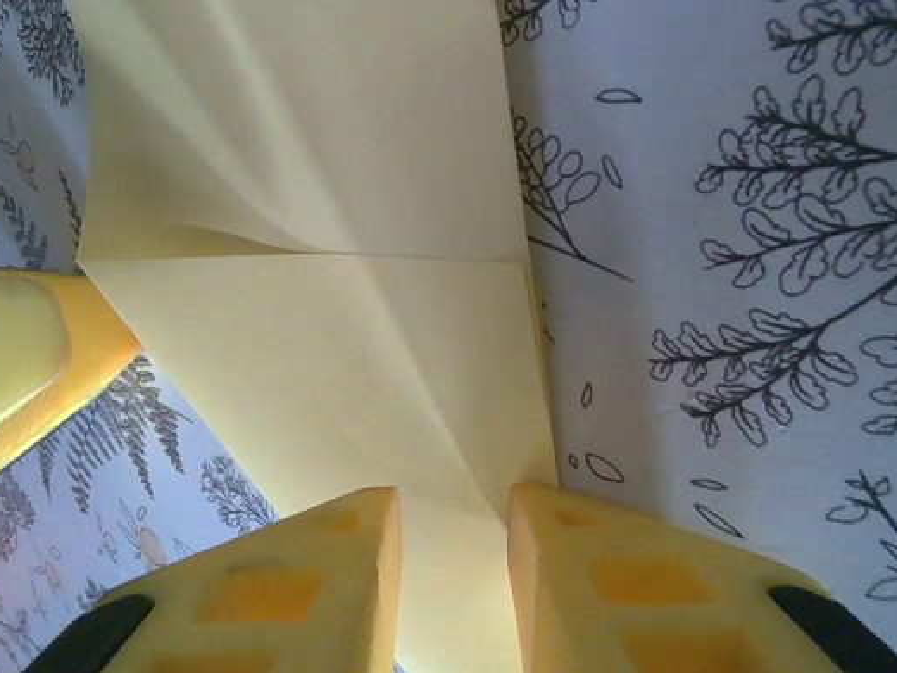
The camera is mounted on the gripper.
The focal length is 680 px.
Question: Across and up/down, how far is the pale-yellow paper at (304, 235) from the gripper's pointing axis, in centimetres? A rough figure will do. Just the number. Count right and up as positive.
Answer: [-2, 3]

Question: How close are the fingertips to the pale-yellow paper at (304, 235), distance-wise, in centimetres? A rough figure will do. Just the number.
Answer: 5

